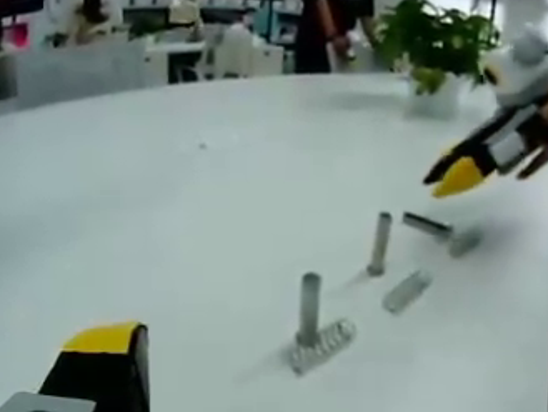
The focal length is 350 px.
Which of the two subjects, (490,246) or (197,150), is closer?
(490,246)

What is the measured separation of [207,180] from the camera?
46.8 cm

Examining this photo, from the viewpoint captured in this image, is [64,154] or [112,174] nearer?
[112,174]

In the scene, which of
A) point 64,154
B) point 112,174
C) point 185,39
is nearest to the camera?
point 112,174

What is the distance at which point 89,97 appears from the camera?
0.971 metres

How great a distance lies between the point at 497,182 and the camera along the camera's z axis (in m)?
0.478

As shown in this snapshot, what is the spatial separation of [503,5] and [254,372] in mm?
5195

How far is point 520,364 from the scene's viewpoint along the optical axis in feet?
0.628

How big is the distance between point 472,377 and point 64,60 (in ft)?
4.117

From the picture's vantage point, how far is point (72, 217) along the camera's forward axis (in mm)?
369

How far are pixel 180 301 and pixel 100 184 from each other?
10.37 inches

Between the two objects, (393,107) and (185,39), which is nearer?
(393,107)

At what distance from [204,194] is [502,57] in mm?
370

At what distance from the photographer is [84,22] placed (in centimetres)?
182.1

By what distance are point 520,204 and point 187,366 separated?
46.3 cm

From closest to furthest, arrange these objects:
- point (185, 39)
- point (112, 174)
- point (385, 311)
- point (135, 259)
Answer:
point (385, 311) → point (135, 259) → point (112, 174) → point (185, 39)

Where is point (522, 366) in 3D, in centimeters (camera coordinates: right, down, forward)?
(16.9, 12.4, 19.0)

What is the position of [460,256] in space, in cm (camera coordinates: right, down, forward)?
(18.4, 5.4, 31.6)

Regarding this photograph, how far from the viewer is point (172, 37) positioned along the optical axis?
3167 mm

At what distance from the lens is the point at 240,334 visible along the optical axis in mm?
243

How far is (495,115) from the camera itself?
0.325m

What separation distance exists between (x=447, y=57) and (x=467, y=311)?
2.510ft

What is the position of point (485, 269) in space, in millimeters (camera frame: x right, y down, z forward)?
(200, 67, 294)
